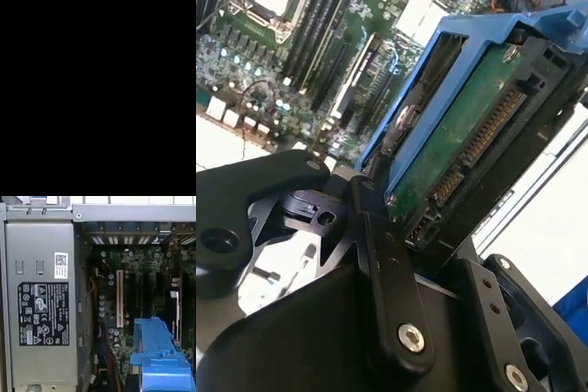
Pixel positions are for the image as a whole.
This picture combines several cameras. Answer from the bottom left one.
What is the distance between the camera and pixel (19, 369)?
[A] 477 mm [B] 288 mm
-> [B]
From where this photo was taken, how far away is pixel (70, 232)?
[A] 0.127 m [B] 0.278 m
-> [B]
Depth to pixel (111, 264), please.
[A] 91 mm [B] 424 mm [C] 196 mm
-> [B]
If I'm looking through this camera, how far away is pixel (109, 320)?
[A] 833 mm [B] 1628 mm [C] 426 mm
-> [C]
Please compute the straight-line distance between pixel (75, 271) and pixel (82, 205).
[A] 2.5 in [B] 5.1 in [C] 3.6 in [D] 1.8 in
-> [A]
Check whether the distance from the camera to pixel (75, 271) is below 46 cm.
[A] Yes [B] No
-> [A]
